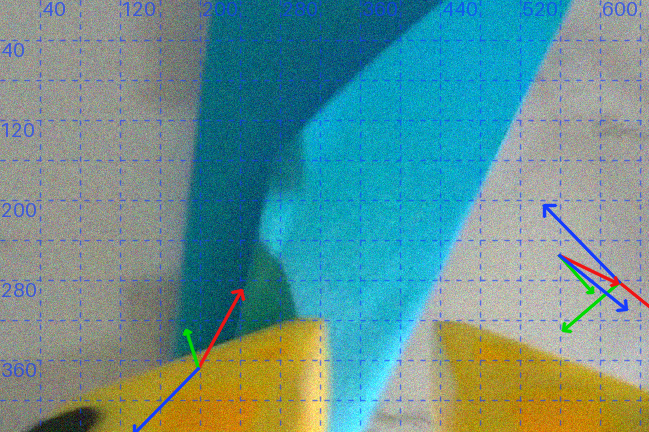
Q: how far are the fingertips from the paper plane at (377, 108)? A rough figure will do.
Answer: About 0.04 meters straight-line.
